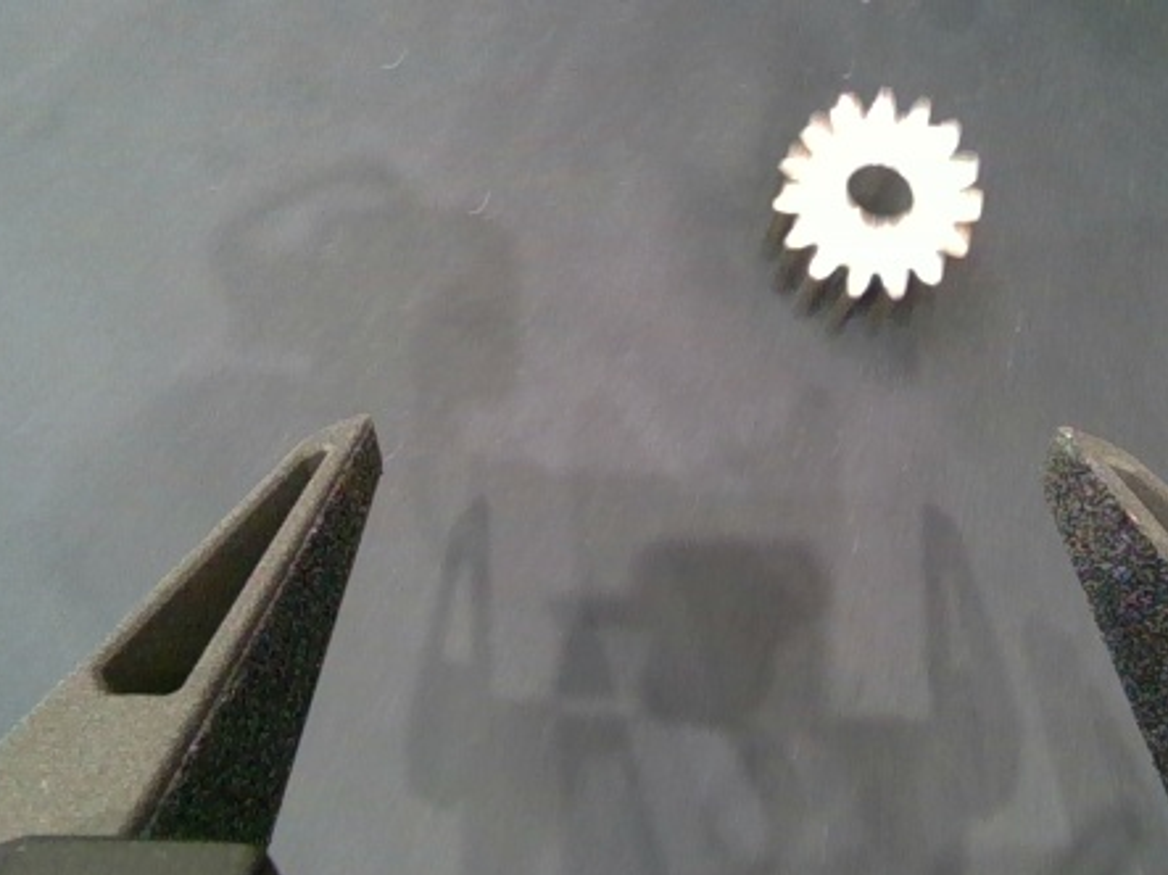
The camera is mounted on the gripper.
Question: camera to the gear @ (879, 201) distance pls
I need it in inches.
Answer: 7.3

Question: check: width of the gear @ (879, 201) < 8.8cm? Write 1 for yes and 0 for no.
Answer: 1

